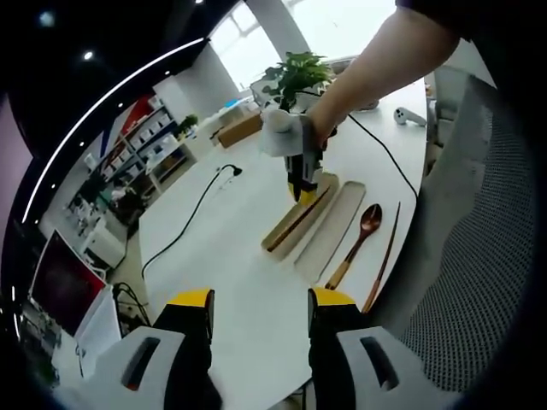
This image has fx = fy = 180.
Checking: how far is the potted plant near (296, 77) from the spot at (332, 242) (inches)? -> 39.0
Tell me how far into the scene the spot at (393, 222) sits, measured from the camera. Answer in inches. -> 10.9
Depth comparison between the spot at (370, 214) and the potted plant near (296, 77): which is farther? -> potted plant near (296, 77)
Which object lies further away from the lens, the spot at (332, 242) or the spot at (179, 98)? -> spot at (179, 98)
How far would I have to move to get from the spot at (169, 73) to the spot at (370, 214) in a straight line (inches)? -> 253.2
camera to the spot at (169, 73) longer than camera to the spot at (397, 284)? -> Yes.
